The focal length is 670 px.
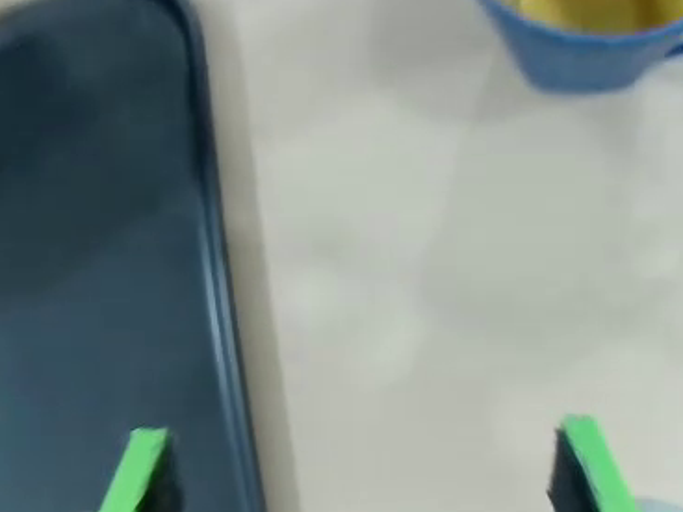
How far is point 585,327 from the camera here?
25.7 cm

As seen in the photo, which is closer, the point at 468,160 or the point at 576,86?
the point at 576,86

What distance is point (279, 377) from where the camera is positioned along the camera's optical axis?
29.7 cm

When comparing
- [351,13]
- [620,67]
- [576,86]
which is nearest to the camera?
[620,67]

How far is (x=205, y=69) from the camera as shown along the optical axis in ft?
0.955

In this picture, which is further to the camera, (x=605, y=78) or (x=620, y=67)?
(x=605, y=78)

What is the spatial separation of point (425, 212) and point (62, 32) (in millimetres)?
218

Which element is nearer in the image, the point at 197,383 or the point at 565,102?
the point at 565,102

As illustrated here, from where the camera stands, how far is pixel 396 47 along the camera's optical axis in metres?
0.277

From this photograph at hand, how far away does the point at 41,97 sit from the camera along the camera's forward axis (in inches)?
13.09

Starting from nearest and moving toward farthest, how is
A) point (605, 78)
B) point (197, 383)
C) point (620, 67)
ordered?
point (620, 67) < point (605, 78) < point (197, 383)

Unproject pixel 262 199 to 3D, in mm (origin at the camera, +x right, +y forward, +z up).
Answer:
(-35, 297, 25)

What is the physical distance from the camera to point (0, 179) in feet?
1.126

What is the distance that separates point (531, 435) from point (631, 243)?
0.290 feet

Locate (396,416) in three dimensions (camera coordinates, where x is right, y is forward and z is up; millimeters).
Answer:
(23, 281, -69)

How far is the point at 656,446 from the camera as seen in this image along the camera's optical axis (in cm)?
24.8

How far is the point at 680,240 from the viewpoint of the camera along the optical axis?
24.4cm

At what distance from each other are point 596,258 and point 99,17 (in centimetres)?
26.7

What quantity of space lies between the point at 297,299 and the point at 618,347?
138 mm

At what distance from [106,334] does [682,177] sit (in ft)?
0.901

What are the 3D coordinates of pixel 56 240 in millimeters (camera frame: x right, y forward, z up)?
(-149, 331, 8)

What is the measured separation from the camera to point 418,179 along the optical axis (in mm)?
276

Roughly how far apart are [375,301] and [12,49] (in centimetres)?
25.1
